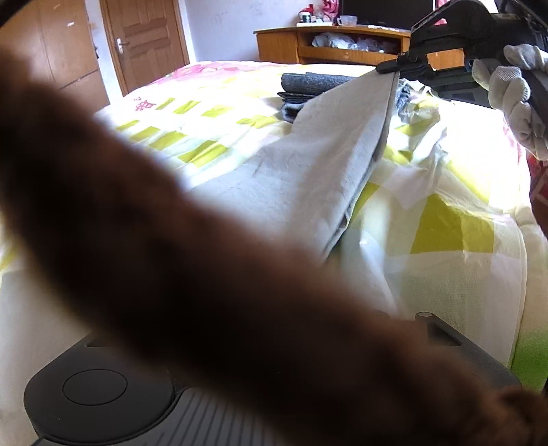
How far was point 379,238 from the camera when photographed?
6.41 inches

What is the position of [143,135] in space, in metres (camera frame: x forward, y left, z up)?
(0.429, 0.258, 0.199)

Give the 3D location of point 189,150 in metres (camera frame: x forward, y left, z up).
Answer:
(0.337, 0.120, 0.122)

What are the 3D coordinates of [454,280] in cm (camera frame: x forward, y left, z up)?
(10.8, -9.4, -2.3)

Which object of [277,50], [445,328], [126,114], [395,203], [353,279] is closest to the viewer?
[445,328]

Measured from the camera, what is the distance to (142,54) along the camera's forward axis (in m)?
2.001

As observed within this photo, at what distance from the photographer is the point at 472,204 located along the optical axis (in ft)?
0.494

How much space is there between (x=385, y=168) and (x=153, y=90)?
0.896 meters

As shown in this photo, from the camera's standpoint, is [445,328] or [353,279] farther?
[353,279]

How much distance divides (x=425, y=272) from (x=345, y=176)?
0.085 m

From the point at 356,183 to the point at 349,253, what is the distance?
0.053 m

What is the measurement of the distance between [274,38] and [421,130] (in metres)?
1.467

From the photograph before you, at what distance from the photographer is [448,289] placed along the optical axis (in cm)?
10.9

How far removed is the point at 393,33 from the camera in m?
0.802

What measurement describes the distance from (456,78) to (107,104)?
245.4 cm

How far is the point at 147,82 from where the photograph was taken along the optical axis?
2.247 m

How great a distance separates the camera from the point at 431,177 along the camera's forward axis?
0.618ft

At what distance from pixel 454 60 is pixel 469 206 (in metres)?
1.093

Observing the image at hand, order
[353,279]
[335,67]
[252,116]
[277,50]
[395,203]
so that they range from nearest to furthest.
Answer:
[353,279] < [395,203] < [252,116] < [335,67] < [277,50]

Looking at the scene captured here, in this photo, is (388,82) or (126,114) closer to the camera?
(388,82)

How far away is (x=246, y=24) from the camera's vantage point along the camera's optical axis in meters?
1.759

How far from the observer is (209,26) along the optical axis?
2015 mm

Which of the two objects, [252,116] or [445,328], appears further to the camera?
[252,116]
